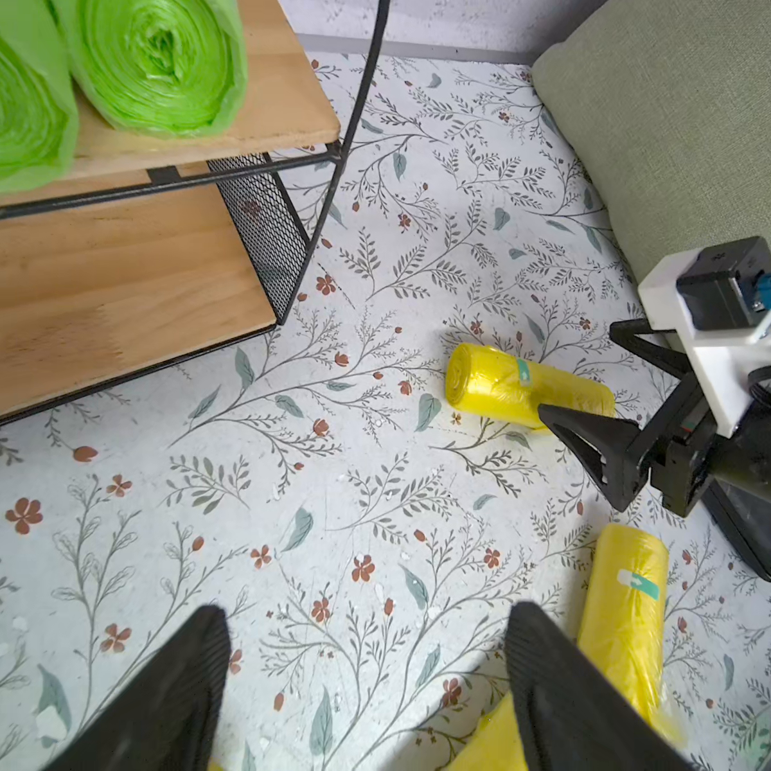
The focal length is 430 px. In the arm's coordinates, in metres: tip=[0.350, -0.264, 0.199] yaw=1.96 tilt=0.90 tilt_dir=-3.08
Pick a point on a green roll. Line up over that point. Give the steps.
Green roll: pixel (157, 54)
Going straight down, the gripper lands at: (261, 583)
Gap right in the picture ≈ -0.068 m
Gap up in the picture ≈ 0.143 m
Picture right, in the arm's axes = (cos(yaw), sin(yaw)) = (cos(1.96), sin(1.96)) = (-0.379, 0.925)
Picture up, in the arm's axes = (-sin(yaw), cos(yaw)) = (-0.925, -0.379)
Move = gap right × picture right + gap up × picture up = -0.068 × (-0.379, 0.925) + 0.143 × (-0.925, -0.379) = (-0.107, -0.117) m
Target = tip + move = (0.350, -0.264) + (-0.107, -0.117) = (0.243, -0.381) m
Length of the move = √((-0.107)² + (-0.117)²) = 0.159 m
Lined up already (within 0.02 m)? 0.159 ≥ 0.02, so no
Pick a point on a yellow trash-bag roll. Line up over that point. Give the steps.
Yellow trash-bag roll: pixel (500, 387)
Going straight down, the gripper lands at: (261, 583)
Gap right in the picture ≈ 0.159 m
Gap up in the picture ≈ 0.126 m
Picture right, in the arm's axes = (cos(yaw), sin(yaw)) = (cos(1.96), sin(1.96)) = (-0.379, 0.925)
Picture up, in the arm's axes = (-sin(yaw), cos(yaw)) = (-0.925, -0.379)
Move = gap right × picture right + gap up × picture up = 0.159 × (-0.379, 0.925) + 0.126 × (-0.925, -0.379) = (-0.177, 0.099) m
Target = tip + move = (0.350, -0.264) + (-0.177, 0.099) = (0.173, -0.165) m
Length of the move = √((-0.177)² + 0.099²) = 0.203 m
Lined up already (within 0.02 m)? 0.203 ≥ 0.02, so no
